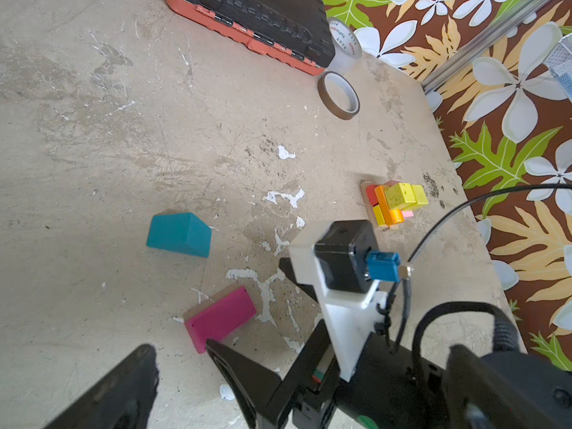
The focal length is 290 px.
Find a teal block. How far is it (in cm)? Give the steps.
Position in the image: (179, 233)
Opposite edges: (150, 226), (210, 238)
Size in pixels = √((210 − 150)² + (238 − 226)²) = 61 px
Actual size ≈ 5.6 cm
Distance = focal length × actual size / size in pixels = 290 × 5.6 / 61 = 26.6 cm
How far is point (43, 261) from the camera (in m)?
0.22
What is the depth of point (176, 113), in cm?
34.1
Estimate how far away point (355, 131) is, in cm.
55.3
